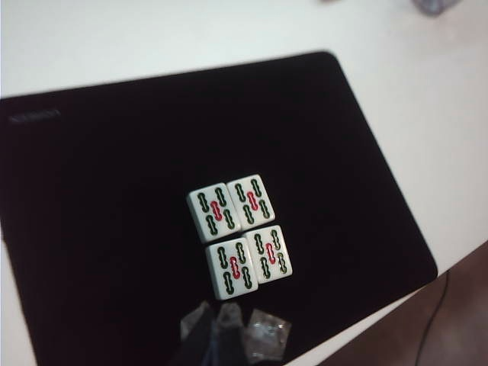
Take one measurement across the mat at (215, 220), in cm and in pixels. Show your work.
Physical size ≈ 37.2 cm
Endpoints: (7, 251), (400, 193)
Size in the image = √((400 − 7)² + (251 − 193)²) = 397 px
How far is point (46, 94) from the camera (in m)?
0.30
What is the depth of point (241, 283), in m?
0.28
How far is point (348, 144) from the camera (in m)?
0.39
